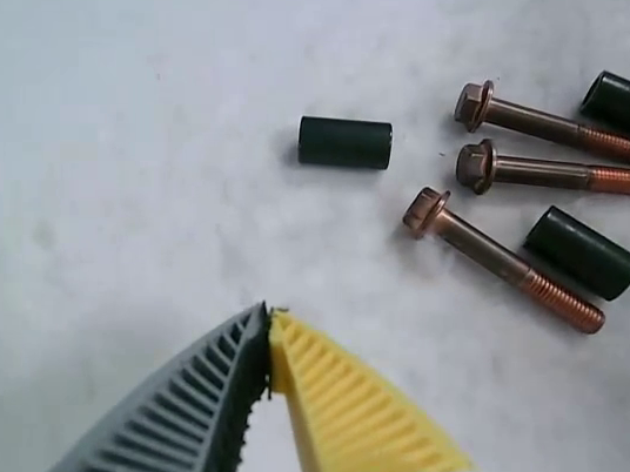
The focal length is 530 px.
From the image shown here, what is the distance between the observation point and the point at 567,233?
16.9cm

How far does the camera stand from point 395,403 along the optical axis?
4.01 inches

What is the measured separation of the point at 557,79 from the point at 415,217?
0.087 meters

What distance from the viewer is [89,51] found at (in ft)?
0.651

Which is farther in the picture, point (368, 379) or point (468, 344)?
point (468, 344)

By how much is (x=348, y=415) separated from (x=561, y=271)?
0.107m

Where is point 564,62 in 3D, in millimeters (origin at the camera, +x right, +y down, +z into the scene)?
(95, -66, 208)

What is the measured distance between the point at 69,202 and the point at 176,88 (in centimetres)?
5.6

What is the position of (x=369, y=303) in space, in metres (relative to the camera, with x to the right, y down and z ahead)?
(0.017, 0.022, 0.172)

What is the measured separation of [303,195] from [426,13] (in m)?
0.093

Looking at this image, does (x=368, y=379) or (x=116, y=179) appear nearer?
(x=368, y=379)

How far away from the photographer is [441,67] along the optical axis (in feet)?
0.671

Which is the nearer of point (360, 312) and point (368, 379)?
point (368, 379)

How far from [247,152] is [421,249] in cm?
6.9

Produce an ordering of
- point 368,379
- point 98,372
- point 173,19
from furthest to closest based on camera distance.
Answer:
point 173,19 > point 98,372 > point 368,379

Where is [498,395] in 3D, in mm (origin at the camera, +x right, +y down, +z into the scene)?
(55, 48, 164)

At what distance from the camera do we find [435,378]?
165 mm

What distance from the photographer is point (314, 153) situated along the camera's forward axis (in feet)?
0.591

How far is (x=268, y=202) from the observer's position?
7.16 inches

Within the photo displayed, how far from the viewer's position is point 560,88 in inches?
8.03

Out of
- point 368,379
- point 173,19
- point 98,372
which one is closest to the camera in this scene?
point 368,379

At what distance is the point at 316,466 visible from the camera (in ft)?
0.293

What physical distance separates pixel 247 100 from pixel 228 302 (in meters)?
0.076
